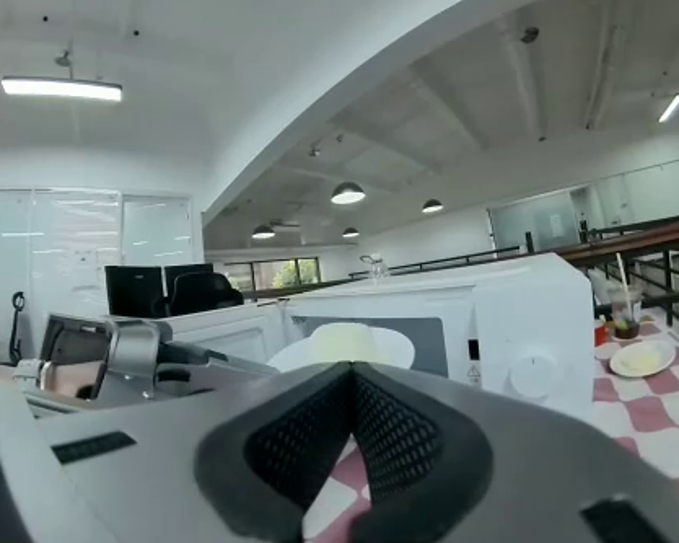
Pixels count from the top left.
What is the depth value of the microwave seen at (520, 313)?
The distance between the lens and the microwave seen at (520, 313) is 0.17m.
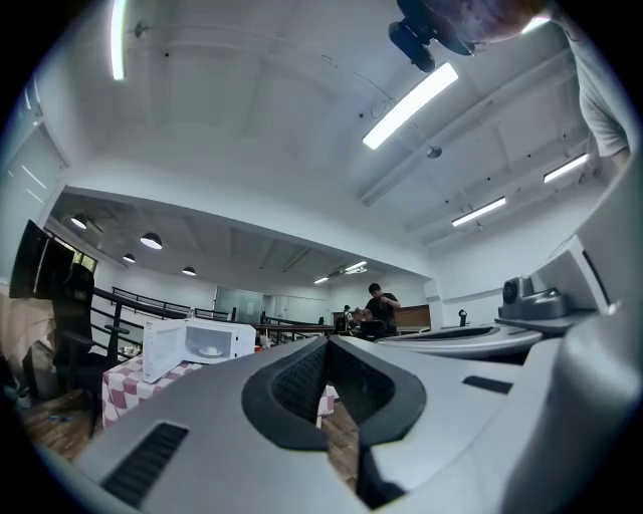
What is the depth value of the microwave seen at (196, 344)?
The distance between the lens and the microwave seen at (196, 344) is 0.69m.
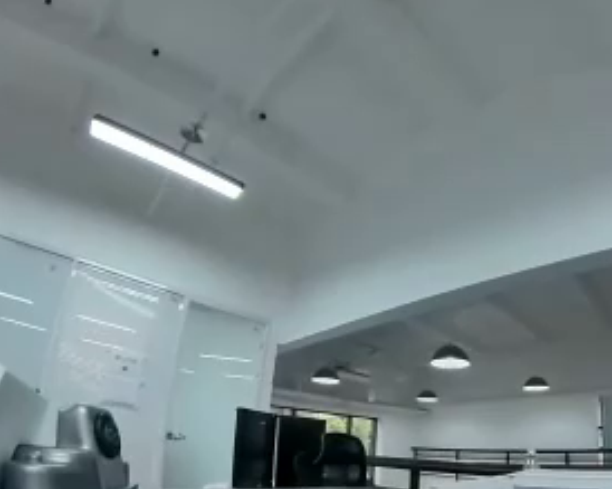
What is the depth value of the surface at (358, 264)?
The distance between the lens and the surface at (358, 264) is 3.28m.
